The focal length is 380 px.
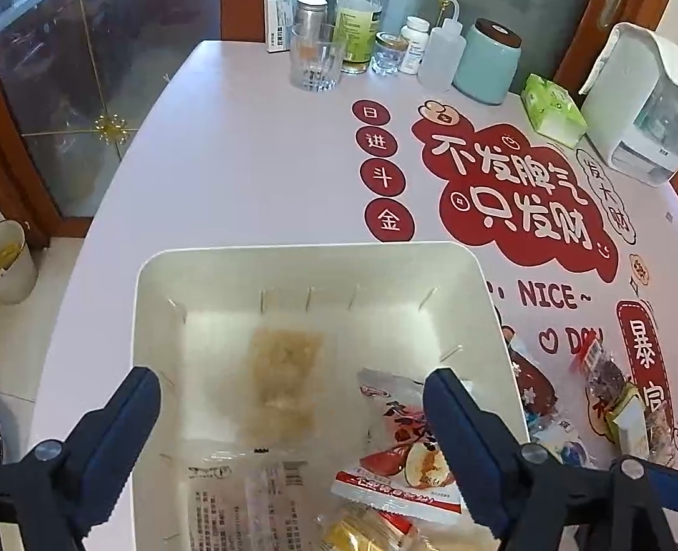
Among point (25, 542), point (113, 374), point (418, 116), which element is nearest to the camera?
point (25, 542)

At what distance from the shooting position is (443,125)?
0.537 meters

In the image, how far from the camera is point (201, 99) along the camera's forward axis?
1.544 ft

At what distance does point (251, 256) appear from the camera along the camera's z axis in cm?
25.7

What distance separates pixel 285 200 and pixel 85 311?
229mm

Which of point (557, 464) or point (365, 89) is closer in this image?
point (557, 464)

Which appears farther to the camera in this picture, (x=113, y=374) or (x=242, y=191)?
(x=242, y=191)

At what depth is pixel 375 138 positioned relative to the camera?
48.3cm

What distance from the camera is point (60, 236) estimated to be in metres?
1.086

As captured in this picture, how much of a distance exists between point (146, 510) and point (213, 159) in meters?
0.364

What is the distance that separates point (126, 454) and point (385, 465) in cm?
19.2

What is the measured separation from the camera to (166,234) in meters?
0.346

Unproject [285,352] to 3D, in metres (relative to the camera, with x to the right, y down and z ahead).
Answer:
(-0.038, 0.057, 0.277)

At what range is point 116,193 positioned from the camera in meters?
0.361

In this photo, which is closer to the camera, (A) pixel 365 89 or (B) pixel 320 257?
(B) pixel 320 257

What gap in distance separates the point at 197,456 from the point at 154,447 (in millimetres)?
43

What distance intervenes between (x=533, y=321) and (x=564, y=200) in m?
0.248

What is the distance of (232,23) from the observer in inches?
21.69

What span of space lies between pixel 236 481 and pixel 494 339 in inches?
7.87

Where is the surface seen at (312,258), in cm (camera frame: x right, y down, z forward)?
(-1.8, -1.2, 27.0)

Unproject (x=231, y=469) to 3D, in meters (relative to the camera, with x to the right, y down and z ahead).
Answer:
(-0.066, 0.127, 0.219)

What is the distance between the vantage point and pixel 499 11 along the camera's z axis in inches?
22.15

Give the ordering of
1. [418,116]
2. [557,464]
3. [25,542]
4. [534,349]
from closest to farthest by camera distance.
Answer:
[25,542] < [557,464] < [534,349] < [418,116]
